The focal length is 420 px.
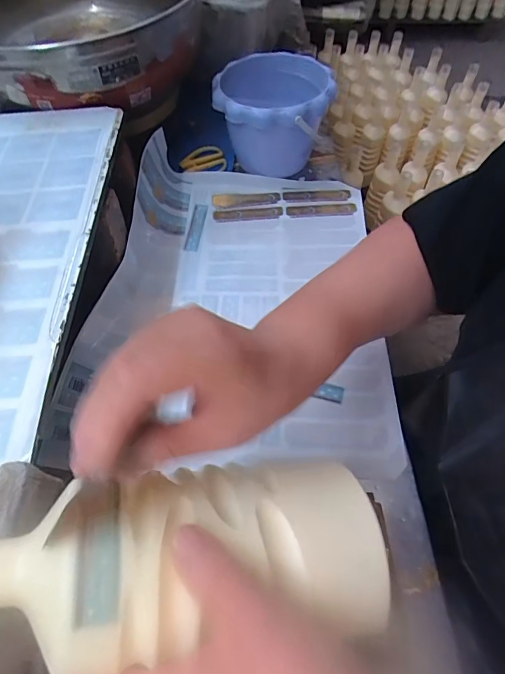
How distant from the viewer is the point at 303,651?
18.3cm

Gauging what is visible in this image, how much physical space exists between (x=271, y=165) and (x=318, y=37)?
4.337 ft

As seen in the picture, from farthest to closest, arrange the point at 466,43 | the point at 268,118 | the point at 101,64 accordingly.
the point at 466,43, the point at 268,118, the point at 101,64

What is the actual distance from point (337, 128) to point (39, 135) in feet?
3.656

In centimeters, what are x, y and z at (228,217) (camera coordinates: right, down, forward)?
(-3.2, -15.7, 55.4)

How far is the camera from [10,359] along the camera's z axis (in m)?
0.298

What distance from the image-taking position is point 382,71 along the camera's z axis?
4.870 ft

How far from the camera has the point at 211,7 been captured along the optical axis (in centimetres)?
59.8

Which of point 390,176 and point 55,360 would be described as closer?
point 55,360

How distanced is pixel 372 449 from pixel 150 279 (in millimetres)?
307

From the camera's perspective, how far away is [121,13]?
23.26 inches

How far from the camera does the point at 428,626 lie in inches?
11.43

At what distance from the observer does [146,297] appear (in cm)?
48.3

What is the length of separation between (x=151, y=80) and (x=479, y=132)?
1.137 meters

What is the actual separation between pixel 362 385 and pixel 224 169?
36.0 cm

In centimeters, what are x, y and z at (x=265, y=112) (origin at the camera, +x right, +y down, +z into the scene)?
(1.5, -26.0, 48.7)

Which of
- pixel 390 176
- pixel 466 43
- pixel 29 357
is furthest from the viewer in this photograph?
pixel 466 43

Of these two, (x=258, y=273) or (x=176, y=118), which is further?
(x=176, y=118)

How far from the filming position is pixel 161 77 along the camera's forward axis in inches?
19.52

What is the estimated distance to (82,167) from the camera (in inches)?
16.16

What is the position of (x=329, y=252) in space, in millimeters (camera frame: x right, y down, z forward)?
(94, -103, 511)

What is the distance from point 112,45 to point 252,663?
0.520 meters

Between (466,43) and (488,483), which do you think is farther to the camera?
(466,43)
